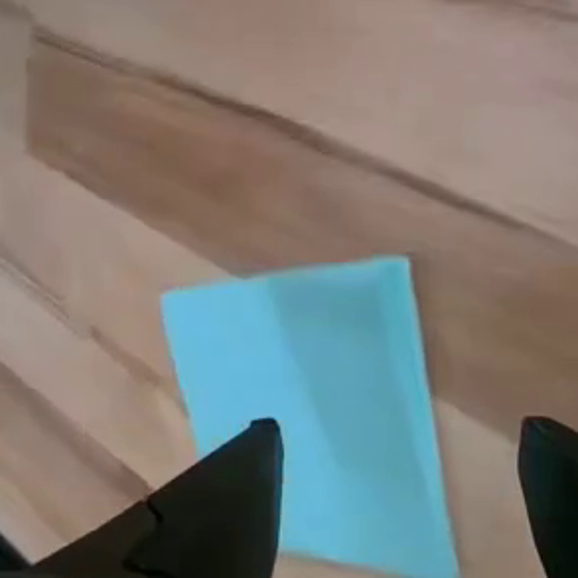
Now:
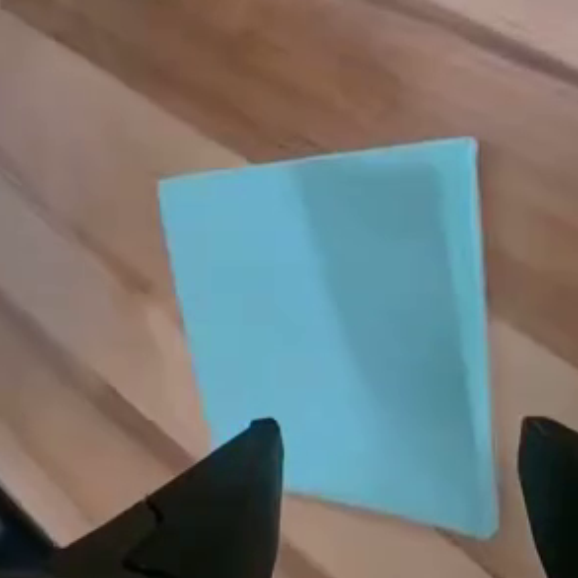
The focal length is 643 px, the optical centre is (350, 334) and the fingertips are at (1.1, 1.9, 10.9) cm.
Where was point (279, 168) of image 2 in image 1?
[258, 281]
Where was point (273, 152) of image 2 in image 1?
[253, 269]
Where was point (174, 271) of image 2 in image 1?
[174, 363]
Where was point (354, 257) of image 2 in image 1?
[322, 351]
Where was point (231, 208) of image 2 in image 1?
[222, 313]
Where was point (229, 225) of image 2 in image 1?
[221, 327]
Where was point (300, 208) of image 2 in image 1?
[275, 311]
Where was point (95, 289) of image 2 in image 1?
[112, 381]
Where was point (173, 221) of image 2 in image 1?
[174, 324]
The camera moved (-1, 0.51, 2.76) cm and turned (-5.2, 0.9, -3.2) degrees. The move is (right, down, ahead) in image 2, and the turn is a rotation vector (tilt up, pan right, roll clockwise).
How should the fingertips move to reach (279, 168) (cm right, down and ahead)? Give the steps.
Same point in image 1: (258, 281)
Lens distortion: small
With the camera's turn undone = (258, 281) rotated by (5.2, -0.9, 3.2) degrees = (251, 216)
Parallax in y = 216 − 168 = 48 px
Pixels from centre = 216 − 334 = -118 px
Depth = (focal length × move down − pixels from centre × move ahead) / parallax = (643 × 0.51 − (-118) × 2.76) / 48 = (327.93 − (-325.68)) / 48 = 653.61 / 48 = 13.6 cm
Right of the camera = (x − centre x) × depth / focal length = (279 − 350) × 13.6 / 643 = -1.5 cm
Down from the camera = (y − centre y) × depth / focal length = (168 − 334) × 13.6 / 643 = -3.5 cm
From the fingertips = (right, down, depth) − fingertips = (-1.5, -3.5, 13.6) − (1.1, 1.9, 10.9) = (-2.6, -5.4, 2.7) cm
Between the fingers? no
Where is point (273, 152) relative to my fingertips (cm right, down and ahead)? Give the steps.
Same point in image 1: (253, 269)
Lens distortion: small
With the camera's turn undone = (253, 269) rotated by (5.2, -0.9, 3.2) degrees = (247, 203)
Parallax in y = 203 − 152 = 51 px
Pixels from centre = 203 − 334 = -131 px
Depth = (focal length × move down − pixels from centre × move ahead) / parallax = (643 × 0.51 − (-131) × 2.76) / 51 = (327.93 − (-361.56)) / 51 = 689.49 / 51 = 13.5 cm
Right of the camera = (x − centre x) × depth / focal length = (273 − 350) × 13.5 / 643 = -1.6 cm
Down from the camera = (y − centre y) × depth / focal length = (152 − 334) × 13.5 / 643 = -3.8 cm
From the fingertips = (right, down, depth) − fingertips = (-1.6, -3.8, 13.5) − (1.1, 1.9, 10.9) = (-2.7, -5.7, 2.6) cm
Between the fingers? no
